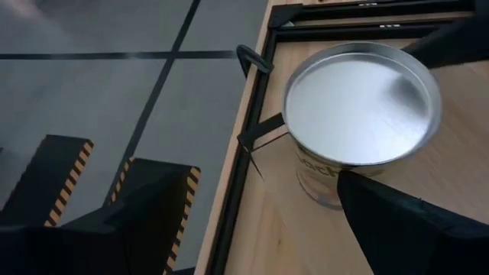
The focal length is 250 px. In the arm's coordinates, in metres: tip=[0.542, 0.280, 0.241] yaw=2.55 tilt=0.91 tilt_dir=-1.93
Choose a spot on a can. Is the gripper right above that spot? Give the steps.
Can: at (362, 98)
Going straight down, the gripper lands at: (295, 224)
Error right in the image ≈ 0.045 m
Error up in the image ≈ 0.032 m
Image right, in the arm's axes = (cos(yaw), sin(yaw)) = (cos(2.55), sin(2.55)) = (-0.830, 0.558)
Image up, in the arm's axes = (-sin(yaw), cos(yaw)) = (-0.558, -0.830)
Move = error right · image right + error up · image up = 0.045 · (-0.830, 0.558) + 0.032 · (-0.558, -0.830) = (-0.055, -0.001) m
New position = tip + move = (0.542, 0.280) + (-0.055, -0.001) = (0.487, 0.279) m
Distance to move = √((-0.055)² + (-0.001)²) = 0.055 m
Lined up (within 0.02 m)? 0.055 ≥ 0.02, so no
